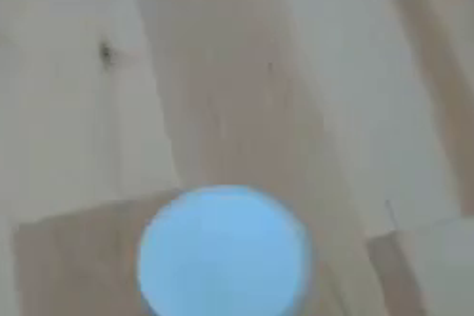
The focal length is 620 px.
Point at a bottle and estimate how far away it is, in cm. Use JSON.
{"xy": [223, 267], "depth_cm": 9.6}
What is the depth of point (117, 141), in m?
0.174
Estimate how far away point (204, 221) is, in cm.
9.9
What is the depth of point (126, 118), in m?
0.177
